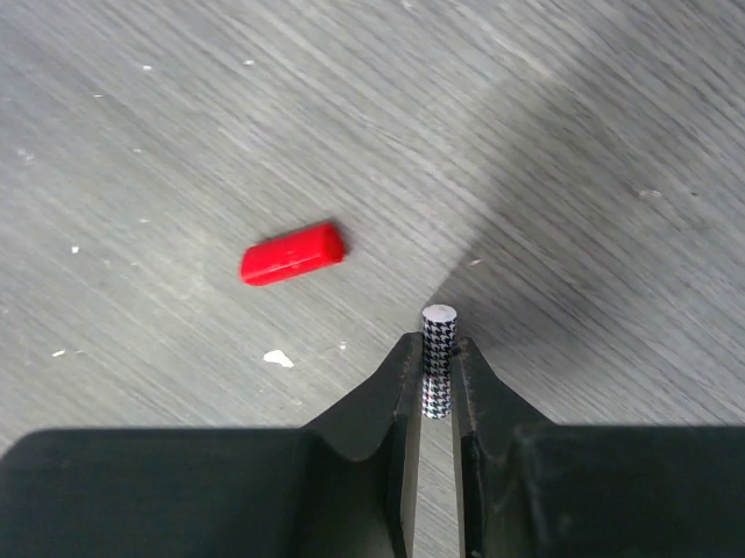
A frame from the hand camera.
The estimated depth of the salmon pink pen cap from the camera is 142 mm.
To fit around the salmon pink pen cap, the fingers should spread 12 mm.
